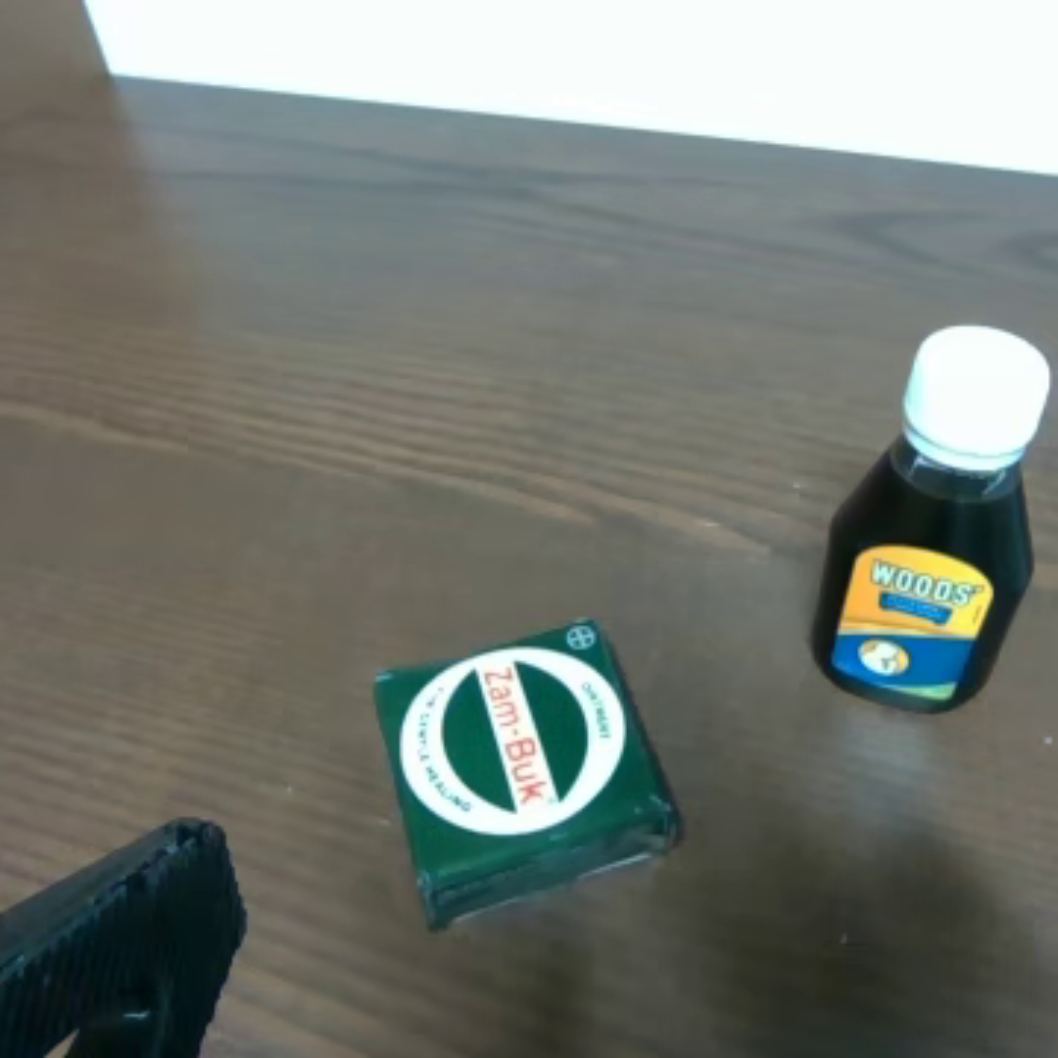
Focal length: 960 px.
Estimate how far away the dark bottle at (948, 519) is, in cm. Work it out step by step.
Actual size ≈ 4.6 cm
Edges: (856, 488), (1029, 546)
Size in pixels = sqrt((1029 - 856)^2 + (546 - 488)^2) = 182 px
Depth = focal length * actual size / size in pixels = 960 * 4.6 / 182 = 24.3 cm
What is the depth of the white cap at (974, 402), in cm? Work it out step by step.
Actual size ≈ 3.3 cm
Edges: (958, 468), (992, 331)
Size in pixels = sqrt((992 - 958)^2 + (468 - 331)^2) = 141 px
Depth = focal length * actual size / size in pixels = 960 * 3.3 / 141 = 22.5 cm
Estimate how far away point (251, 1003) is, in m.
0.22
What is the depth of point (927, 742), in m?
0.27
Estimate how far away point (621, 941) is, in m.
0.23
